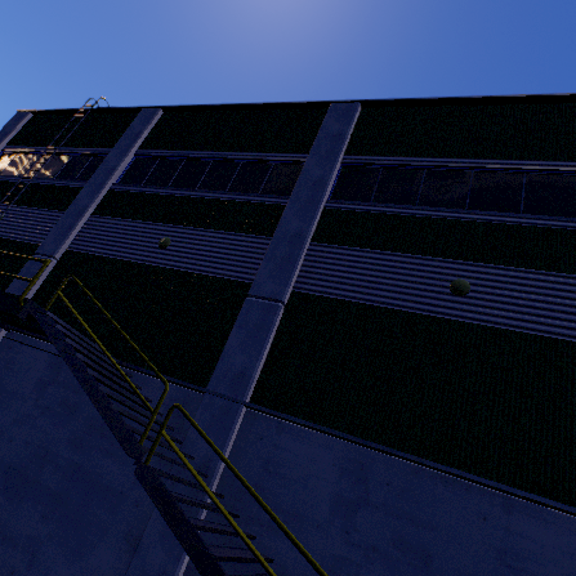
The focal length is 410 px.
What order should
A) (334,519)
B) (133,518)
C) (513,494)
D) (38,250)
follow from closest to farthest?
(513,494), (334,519), (133,518), (38,250)

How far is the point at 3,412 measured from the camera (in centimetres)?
1013

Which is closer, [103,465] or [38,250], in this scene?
[103,465]

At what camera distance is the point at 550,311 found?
28.0 feet

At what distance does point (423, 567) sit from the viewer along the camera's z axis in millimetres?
6820

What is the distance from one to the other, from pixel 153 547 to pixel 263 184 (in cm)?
954

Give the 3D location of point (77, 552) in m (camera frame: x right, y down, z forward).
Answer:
(-4.16, 5.19, 8.00)

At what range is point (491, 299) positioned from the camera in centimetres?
891

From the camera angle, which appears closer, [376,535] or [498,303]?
[376,535]

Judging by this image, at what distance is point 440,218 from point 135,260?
8425 millimetres

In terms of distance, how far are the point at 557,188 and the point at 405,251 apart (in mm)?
3845

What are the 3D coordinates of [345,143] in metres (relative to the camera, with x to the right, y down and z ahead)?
(1.69, -4.34, 12.36)

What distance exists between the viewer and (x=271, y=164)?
42.8 feet

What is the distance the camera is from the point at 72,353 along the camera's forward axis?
7.13 m

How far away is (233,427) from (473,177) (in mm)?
8523

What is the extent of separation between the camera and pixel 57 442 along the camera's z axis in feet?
30.7

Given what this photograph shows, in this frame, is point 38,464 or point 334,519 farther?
point 38,464

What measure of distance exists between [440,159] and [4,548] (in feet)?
44.9

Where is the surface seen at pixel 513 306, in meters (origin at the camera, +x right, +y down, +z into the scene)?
(4.53, 0.34, 8.74)

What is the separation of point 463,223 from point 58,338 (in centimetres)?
914

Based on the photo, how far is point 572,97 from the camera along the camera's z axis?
1115 cm

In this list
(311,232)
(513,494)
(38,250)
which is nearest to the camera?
(513,494)

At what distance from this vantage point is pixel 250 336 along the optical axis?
9.47 m
